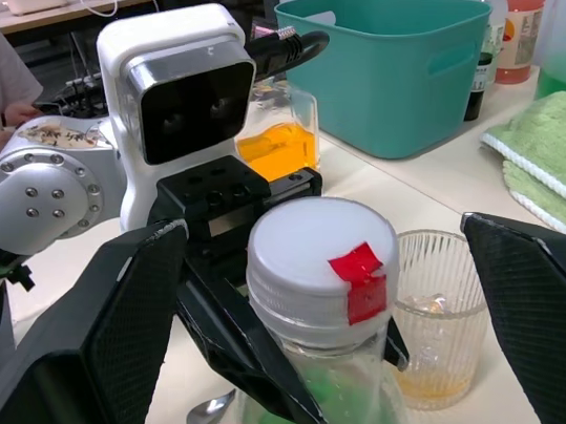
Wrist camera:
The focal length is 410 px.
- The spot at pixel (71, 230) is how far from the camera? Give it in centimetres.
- The camera is 22.9 centimetres from the spot at pixel (71, 230).
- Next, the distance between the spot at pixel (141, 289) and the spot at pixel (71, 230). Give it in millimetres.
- Around 181 millimetres, point to point.
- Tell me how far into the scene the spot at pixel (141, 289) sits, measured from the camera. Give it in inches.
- Maybe 2.9 inches.
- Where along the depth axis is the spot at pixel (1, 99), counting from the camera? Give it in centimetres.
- About 96.1 centimetres.
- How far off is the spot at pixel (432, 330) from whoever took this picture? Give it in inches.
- It's 8.3 inches away.
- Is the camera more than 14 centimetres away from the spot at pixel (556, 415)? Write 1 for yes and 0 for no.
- 0
